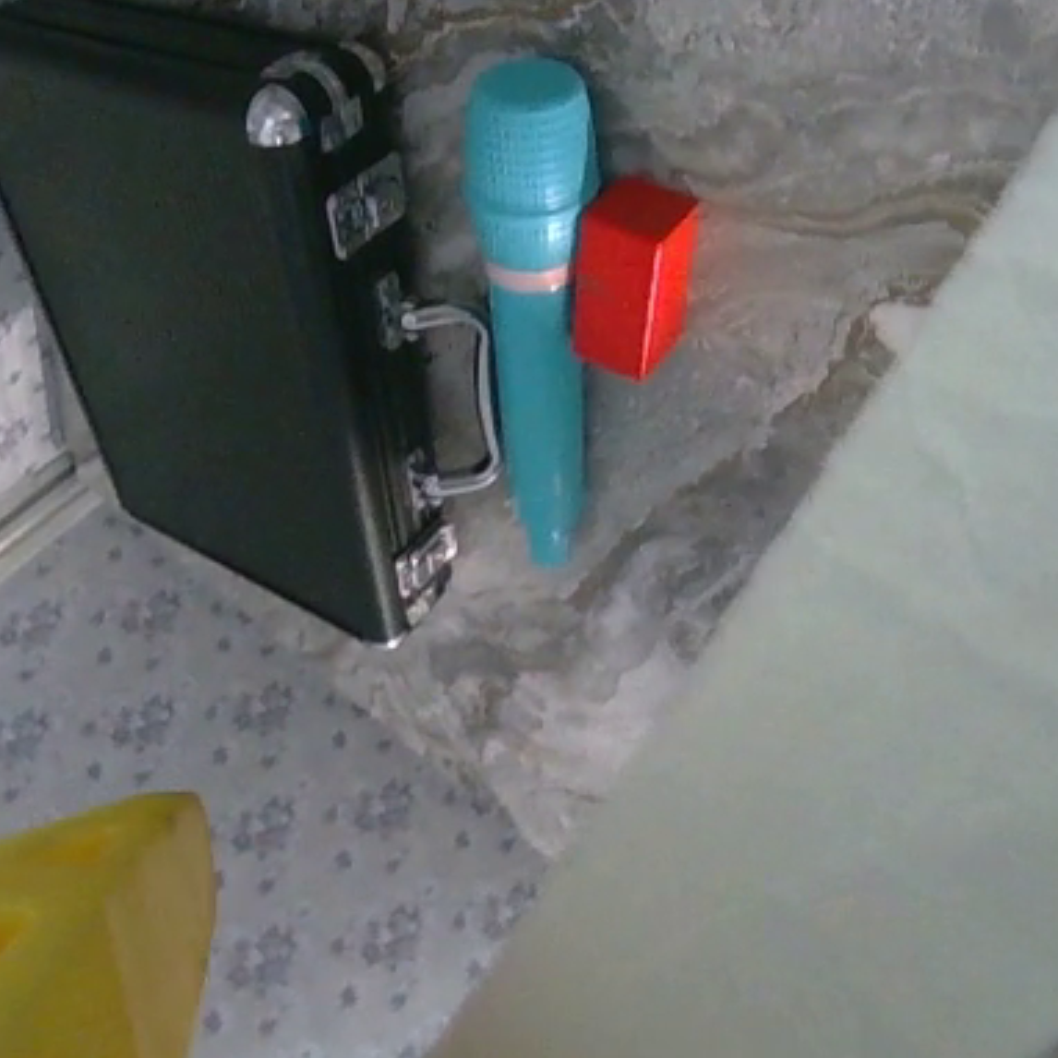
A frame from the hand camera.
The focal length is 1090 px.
With a close-up lens at one fixed working distance, which of the red block at pixel (638, 228) or the black case at pixel (195, 173) would take more scanning to image completely?
A. the black case B. the red block
A
Would placing the red block at pixel (638, 228) require less free space than placing the black case at pixel (195, 173)?
A. no B. yes
B
